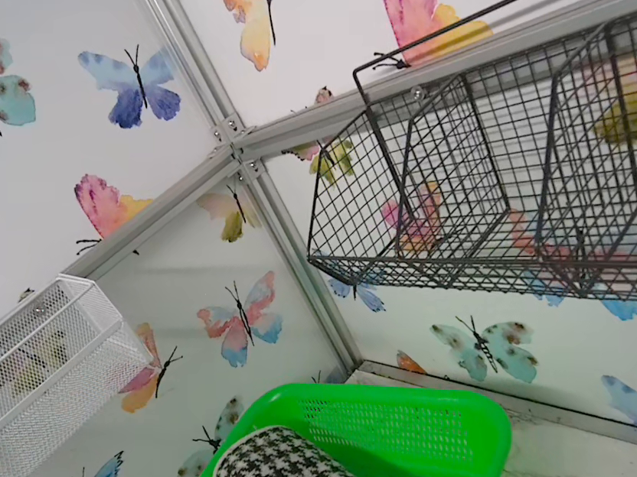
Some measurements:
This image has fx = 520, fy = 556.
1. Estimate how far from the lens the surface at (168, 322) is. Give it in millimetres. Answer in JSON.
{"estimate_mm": 723}
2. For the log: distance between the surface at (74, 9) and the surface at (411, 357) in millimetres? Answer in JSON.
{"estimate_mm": 653}
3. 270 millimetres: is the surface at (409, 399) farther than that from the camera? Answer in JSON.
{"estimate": true}
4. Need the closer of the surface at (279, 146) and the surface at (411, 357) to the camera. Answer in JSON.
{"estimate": "surface at (279, 146)"}
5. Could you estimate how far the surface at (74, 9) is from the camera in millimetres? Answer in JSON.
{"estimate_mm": 659}
